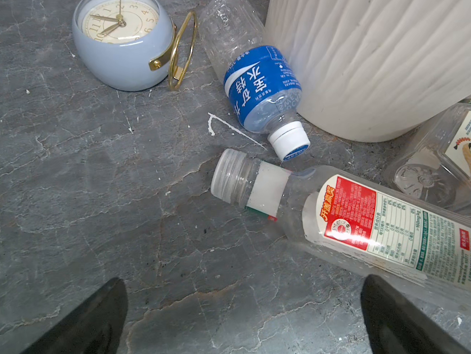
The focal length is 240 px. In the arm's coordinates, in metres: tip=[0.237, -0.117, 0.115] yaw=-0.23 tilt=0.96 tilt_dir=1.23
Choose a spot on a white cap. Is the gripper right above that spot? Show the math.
White cap: at (290, 141)
Going straight down, the gripper lands at: (220, 294)
Gap right in the picture: about 0.049 m
Gap up in the picture: about 0.104 m
Picture right, in the arm's axes = (cos(yaw), sin(yaw)) = (cos(-0.23), sin(-0.23)) = (0.974, -0.228)
Picture up, in the arm's axes = (-sin(yaw), cos(yaw)) = (0.228, 0.974)
Move = gap right * picture right + gap up * picture up = 0.049 * (0.974, -0.228) + 0.104 * (0.228, 0.974) = (0.071, 0.090) m
Goal = tip + move = (0.237, -0.117) + (0.071, 0.090) = (0.308, -0.027) m
Length of the move = sqrt(0.071^2 + 0.090^2) = 0.115 m
Lined up (within 0.02 m)? 0.115 >= 0.02, so no
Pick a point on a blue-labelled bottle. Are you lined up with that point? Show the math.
Blue-labelled bottle: at (261, 83)
Going straight down, the gripper lands at: (220, 294)
Gap right in the picture: about 0.022 m
Gap up in the picture: about 0.143 m
Picture right, in the arm's axes = (cos(yaw), sin(yaw)) = (cos(-0.23), sin(-0.23)) = (0.974, -0.228)
Picture up, in the arm's axes = (-sin(yaw), cos(yaw)) = (0.228, 0.974)
Move = gap right * picture right + gap up * picture up = 0.022 * (0.974, -0.228) + 0.143 * (0.228, 0.974) = (0.054, 0.134) m
Goal = tip + move = (0.237, -0.117) + (0.054, 0.134) = (0.291, 0.017) m
Length of the move = sqrt(0.054^2 + 0.134^2) = 0.144 m
Lined up (within 0.02 m)? 0.144 >= 0.02, so no
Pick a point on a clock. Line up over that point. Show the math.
Clock: at (126, 38)
Going straight down, the gripper lands at: (220, 294)
Gap right in the picture: about -0.093 m
Gap up in the picture: about 0.182 m
Picture right, in the arm's axes = (cos(yaw), sin(yaw)) = (cos(-0.23), sin(-0.23)) = (0.974, -0.228)
Picture up, in the arm's axes = (-sin(yaw), cos(yaw)) = (0.228, 0.974)
Move = gap right * picture right + gap up * picture up = -0.093 * (0.974, -0.228) + 0.182 * (0.228, 0.974) = (-0.049, 0.198) m
Goal = tip + move = (0.237, -0.117) + (-0.049, 0.198) = (0.188, 0.081) m
Length of the move = sqrt((-0.049)^2 + 0.198^2) = 0.204 m
Already lined up (within 0.02 m)? 0.204 >= 0.02, so no
